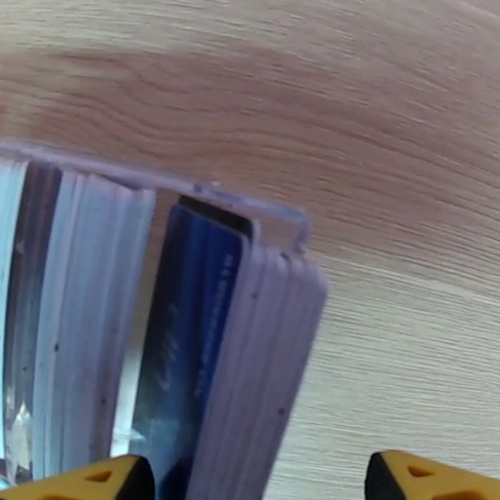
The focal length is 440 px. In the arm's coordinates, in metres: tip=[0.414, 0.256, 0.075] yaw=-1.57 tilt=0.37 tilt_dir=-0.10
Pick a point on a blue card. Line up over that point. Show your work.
Blue card: at (189, 330)
Spot straight below the gripper: (263, 475)
Gap right in the image ≈ -0.015 m
Gap up in the image ≈ 0.035 m
Image right, in the arm's axes = (cos(yaw), sin(yaw)) = (cos(-1.57), sin(-1.57)) = (0.001, -1.000)
Image up, in the arm's axes = (-sin(yaw), cos(yaw)) = (1.000, 0.001)
Move = gap right * image right + gap up * image up = -0.015 * (0.001, -1.000) + 0.035 * (1.000, 0.001) = (0.035, 0.015) m
Goal = tip + move = (0.414, 0.256) + (0.035, 0.015) = (0.449, 0.271) m
Length of the move = sqrt(0.035^2 + 0.015^2) = 0.038 m
Already lined up (within 0.02 m)? 0.038 >= 0.02, so no
